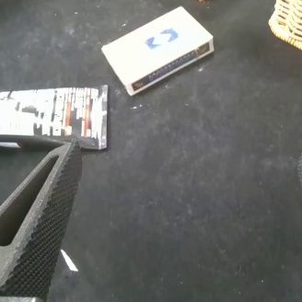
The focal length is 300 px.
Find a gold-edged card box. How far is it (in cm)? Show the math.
Position in the image: (156, 50)
Opposite edges: (115, 72), (201, 25)
Span in pixels = √((201 − 115)² + (72 − 25)²) = 98 px
Actual span ≈ 9.6 cm
Distance = focal length × actual span ÷ span in pixels = 300 × 9.6 ÷ 98 = 29.4 cm
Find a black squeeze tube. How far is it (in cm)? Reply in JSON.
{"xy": [31, 119], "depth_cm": 26.1}
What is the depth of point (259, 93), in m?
0.27
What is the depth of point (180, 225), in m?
0.22
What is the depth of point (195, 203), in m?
0.23
